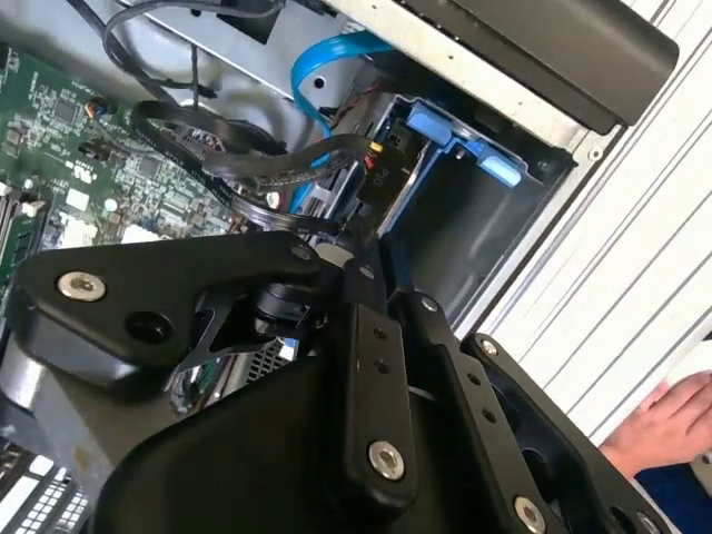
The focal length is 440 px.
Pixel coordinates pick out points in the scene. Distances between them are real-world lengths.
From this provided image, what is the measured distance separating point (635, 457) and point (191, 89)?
0.653 metres

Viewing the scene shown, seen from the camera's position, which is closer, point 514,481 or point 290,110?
point 514,481

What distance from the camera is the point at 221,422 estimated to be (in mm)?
67

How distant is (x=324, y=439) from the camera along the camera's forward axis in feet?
0.236

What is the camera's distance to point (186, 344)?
73 millimetres

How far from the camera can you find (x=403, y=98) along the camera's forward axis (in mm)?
159

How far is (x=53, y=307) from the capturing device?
65 millimetres

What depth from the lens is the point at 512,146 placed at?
16.7 centimetres

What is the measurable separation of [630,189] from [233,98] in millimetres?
298

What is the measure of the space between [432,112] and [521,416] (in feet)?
0.353

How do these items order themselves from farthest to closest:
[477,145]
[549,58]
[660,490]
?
[660,490] > [477,145] > [549,58]

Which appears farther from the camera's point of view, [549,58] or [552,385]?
[552,385]

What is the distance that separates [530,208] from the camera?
173mm

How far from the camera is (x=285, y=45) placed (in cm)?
19.9

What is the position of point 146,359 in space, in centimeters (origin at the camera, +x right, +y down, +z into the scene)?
(-3.2, 1.4, 6.7)

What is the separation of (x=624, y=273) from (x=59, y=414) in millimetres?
398

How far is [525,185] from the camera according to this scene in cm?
17.9

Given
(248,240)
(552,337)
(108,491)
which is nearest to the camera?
(108,491)

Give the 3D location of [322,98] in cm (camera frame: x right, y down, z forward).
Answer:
(-1.5, -7.9, 20.8)

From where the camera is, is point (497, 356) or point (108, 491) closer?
point (108, 491)

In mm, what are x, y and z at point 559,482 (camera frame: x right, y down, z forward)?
(42, 45, 90)

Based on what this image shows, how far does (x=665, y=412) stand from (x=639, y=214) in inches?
13.14

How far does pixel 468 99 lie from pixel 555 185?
0.045 metres
